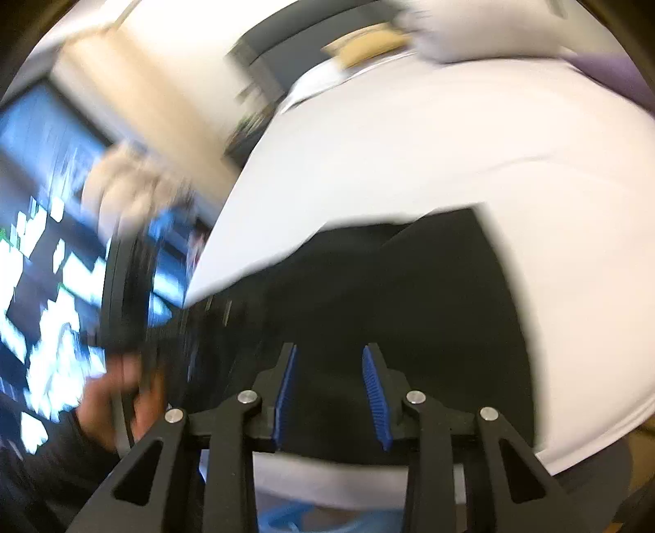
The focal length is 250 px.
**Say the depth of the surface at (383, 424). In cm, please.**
6.9

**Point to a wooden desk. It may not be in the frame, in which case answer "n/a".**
n/a

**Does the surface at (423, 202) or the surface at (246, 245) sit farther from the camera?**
surface at (246, 245)

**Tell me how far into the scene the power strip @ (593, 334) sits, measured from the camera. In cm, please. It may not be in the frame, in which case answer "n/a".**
n/a

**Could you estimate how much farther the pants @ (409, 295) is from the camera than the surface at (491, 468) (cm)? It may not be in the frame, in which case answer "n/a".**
16.4

